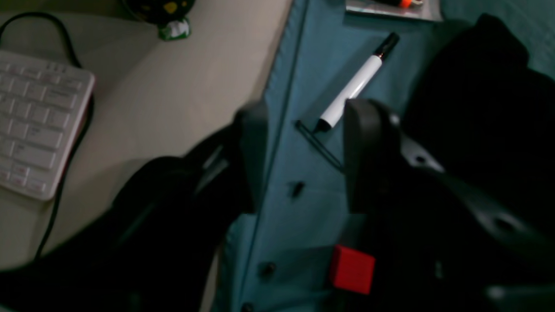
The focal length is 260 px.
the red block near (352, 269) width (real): 36 mm
